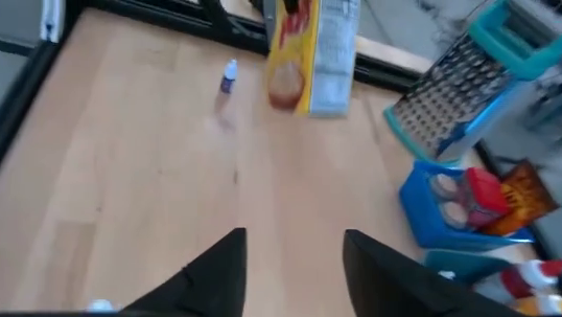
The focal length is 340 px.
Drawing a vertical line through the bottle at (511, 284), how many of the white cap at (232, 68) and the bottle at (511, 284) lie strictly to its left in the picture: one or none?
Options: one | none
one
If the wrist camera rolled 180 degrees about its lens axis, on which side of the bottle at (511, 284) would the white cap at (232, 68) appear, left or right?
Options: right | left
right
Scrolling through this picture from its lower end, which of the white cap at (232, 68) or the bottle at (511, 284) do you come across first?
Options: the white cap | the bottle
the bottle
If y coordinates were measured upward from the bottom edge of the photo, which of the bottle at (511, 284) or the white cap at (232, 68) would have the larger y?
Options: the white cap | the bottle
the white cap
